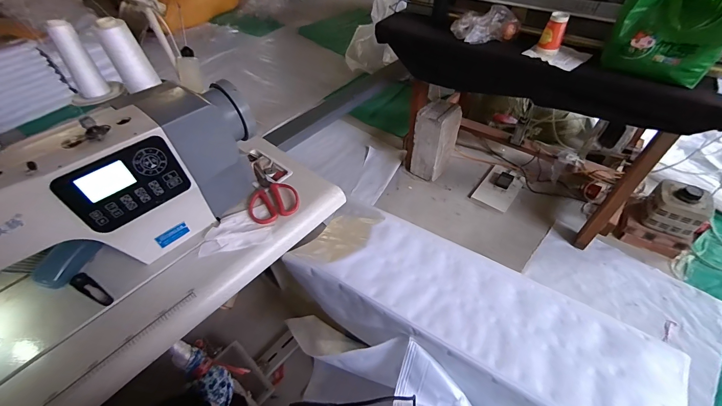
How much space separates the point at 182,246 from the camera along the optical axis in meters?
0.595

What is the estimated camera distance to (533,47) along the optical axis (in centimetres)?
106.8

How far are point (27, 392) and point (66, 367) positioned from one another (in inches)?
1.92

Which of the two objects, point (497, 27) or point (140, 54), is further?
point (497, 27)

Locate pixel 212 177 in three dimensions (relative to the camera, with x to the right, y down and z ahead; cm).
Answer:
(-26.9, -4.7, 56.2)

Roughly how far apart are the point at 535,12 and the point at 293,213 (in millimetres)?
1290

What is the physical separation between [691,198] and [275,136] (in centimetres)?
172.3

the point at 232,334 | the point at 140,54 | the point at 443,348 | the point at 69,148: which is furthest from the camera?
the point at 232,334

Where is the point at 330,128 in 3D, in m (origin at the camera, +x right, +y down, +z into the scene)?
(-0.200, -0.493, 2.046)

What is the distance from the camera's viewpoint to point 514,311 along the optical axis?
0.709 meters

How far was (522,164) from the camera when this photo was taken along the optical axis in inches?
72.82

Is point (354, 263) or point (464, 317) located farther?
point (354, 263)

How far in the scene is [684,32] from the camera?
0.797m

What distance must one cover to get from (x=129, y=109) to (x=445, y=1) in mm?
1151

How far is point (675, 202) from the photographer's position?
128.6 cm

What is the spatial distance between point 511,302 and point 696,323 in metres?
1.051

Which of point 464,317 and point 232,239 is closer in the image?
point 232,239

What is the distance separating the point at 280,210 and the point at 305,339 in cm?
58.1

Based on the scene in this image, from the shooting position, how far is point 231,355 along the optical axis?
1.087 metres

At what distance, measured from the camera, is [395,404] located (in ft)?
2.382

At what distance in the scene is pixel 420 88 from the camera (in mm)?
1413

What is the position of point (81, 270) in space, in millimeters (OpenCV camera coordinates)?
(-516, 125, 573)

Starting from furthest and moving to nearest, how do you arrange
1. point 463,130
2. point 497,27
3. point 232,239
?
1. point 463,130
2. point 497,27
3. point 232,239
